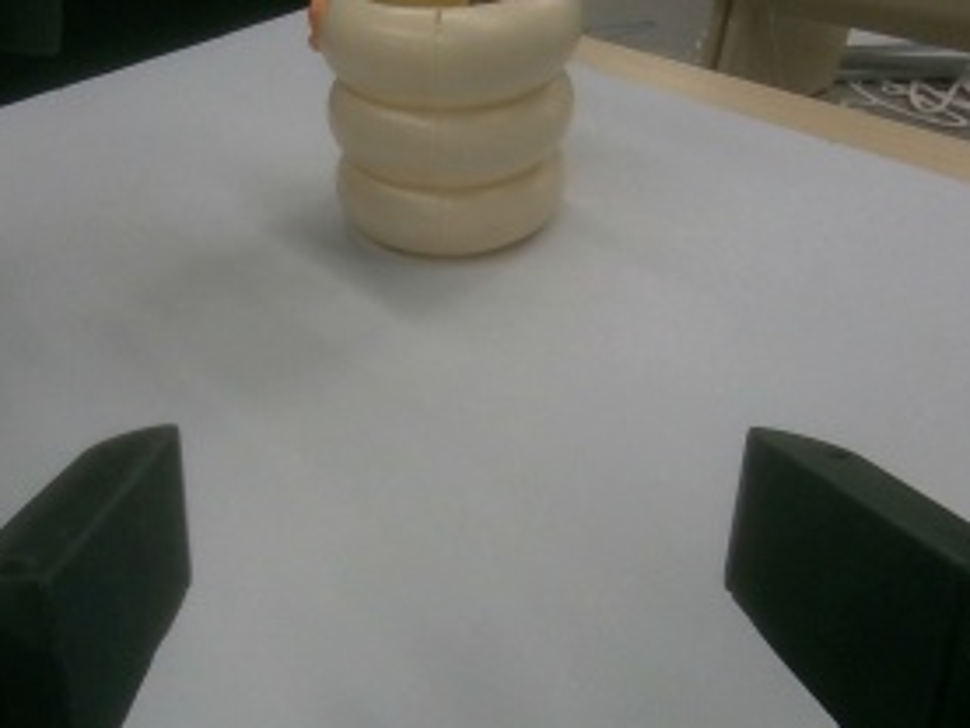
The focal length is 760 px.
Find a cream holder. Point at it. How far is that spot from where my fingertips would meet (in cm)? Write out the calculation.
Where the fingertips would meet: at (447, 475), depth ≈ 11.2 cm
Cream holder: at (453, 92), depth ≈ 27.1 cm
Forward = object depth - fingertip depth = 27.1 - 11.2 = 15.9 cm
Right of the fingertips ≈ 1.5 cm
Down from the fingertips ≈ -12.5 cm
Total distance = √(forward² + right² + down²) = √(15.9² + 1.5² + (-12.5)²) = 20.3 cm
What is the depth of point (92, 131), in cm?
44.0
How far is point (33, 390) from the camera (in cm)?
28.3
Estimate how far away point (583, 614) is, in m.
0.20
